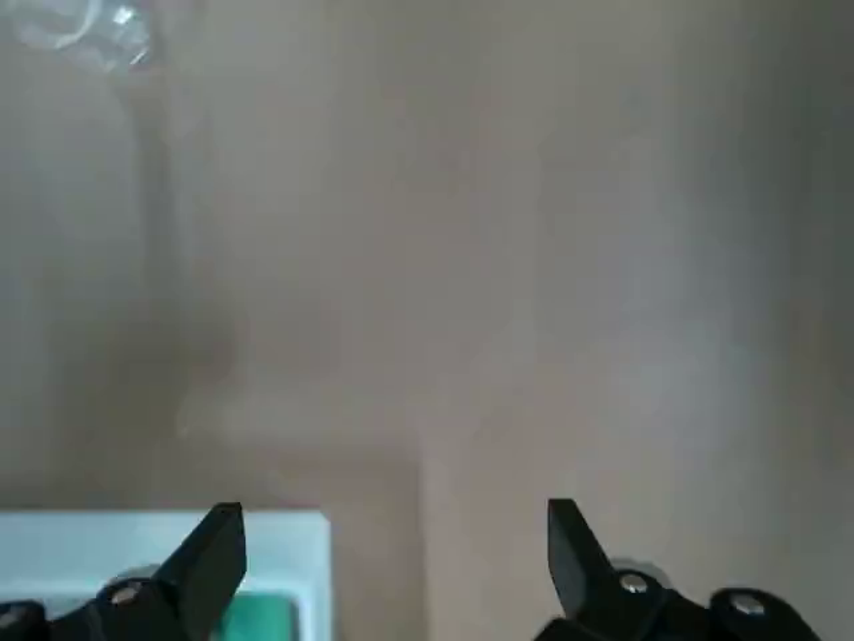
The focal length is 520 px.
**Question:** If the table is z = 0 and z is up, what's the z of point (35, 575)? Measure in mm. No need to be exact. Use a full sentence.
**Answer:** Relative to the table, the height of point (35, 575) is 27 mm.

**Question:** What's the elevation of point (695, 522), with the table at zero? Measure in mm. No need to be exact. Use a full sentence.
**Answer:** Measured up from the table, point (695, 522) is at 0 mm.

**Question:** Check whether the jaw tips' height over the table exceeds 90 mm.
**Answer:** Yes

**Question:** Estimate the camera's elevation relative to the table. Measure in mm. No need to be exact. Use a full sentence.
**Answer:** The lens's height over the table is 345 mm.

